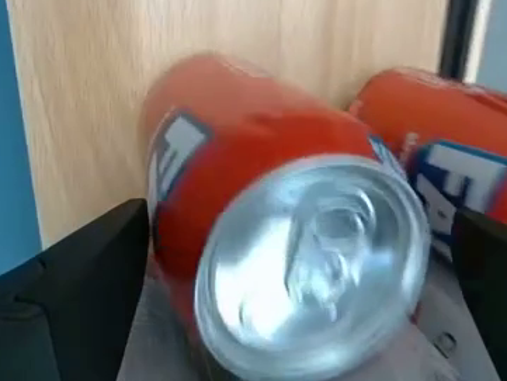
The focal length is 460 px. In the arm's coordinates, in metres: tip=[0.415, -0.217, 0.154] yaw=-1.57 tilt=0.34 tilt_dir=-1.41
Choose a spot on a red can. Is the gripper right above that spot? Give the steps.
Red can: at (290, 222)
Going straight down, the gripper lands at: (306, 230)
Error right in the picture ≈ -0.005 m
Error up in the picture ≈ 0.004 m
Picture right, in the arm's axes = (cos(yaw), sin(yaw)) = (cos(-1.57), sin(-1.57)) = (0.001, -1.000)
Picture up, in the arm's axes = (-sin(yaw), cos(yaw)) = (1.000, 0.001)
Move = error right · picture right + error up · picture up = -0.005 · (0.001, -1.000) + 0.004 · (1.000, 0.001) = (0.004, 0.005) m
Goal = tip + move = (0.415, -0.217) + (0.004, 0.005) = (0.419, -0.212) m
Length of the move = √(0.004² + 0.005²) = 0.006 m
Lined up (within 0.02 m)? 0.006 < 0.02, so yes
